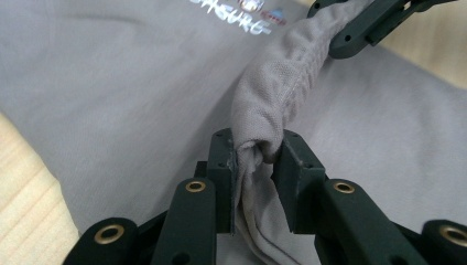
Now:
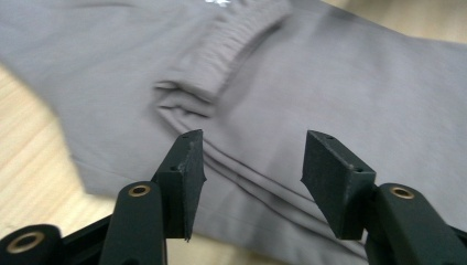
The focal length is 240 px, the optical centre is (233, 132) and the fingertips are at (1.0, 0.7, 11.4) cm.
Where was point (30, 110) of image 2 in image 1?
[16, 152]
